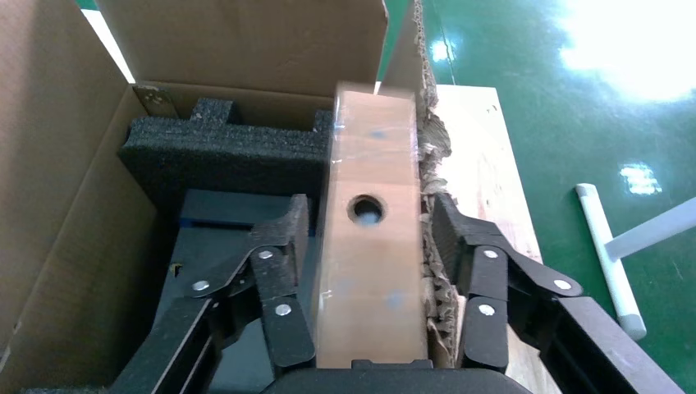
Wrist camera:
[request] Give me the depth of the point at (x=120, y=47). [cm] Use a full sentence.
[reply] Looking through the camera, the point at (x=120, y=47) is about 36.9 cm away.
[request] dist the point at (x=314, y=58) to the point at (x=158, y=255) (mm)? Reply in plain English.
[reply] Straight-line distance, the point at (x=314, y=58) to the point at (x=158, y=255): 338 mm.
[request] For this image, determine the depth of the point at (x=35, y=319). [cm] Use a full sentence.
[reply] The point at (x=35, y=319) is at a depth of 28.9 cm.
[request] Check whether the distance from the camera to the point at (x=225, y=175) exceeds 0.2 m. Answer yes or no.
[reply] Yes
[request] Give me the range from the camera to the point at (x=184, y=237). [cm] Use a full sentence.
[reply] The distance between the lens and the point at (x=184, y=237) is 42.9 cm.
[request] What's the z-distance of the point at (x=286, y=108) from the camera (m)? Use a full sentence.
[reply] The estimated depth of the point at (x=286, y=108) from the camera is 0.442 m.
